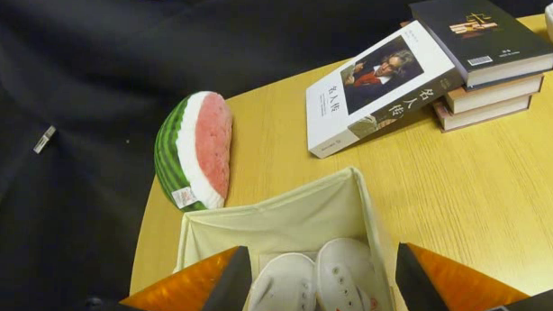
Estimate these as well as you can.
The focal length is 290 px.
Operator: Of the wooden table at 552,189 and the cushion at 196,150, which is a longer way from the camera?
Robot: cushion
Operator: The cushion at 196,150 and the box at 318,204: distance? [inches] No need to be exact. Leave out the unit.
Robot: 11
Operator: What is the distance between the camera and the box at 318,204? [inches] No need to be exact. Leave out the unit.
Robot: 11
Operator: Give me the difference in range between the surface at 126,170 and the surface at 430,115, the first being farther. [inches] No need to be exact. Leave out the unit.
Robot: 20
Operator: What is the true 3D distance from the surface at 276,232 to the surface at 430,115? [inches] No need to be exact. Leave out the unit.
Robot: 13
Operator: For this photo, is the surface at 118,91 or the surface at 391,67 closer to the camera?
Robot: surface at 391,67
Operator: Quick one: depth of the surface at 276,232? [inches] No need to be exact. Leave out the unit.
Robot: 12
